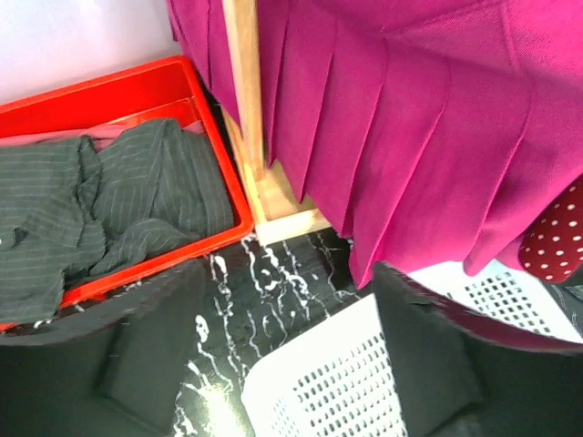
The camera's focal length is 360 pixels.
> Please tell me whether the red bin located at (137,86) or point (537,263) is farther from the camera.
the red bin located at (137,86)
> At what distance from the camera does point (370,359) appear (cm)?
46.4 centimeters
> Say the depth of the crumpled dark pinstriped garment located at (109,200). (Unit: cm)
47.3 centimeters
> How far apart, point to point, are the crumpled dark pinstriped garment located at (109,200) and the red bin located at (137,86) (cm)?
17.7 centimeters
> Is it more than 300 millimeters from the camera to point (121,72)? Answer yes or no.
yes
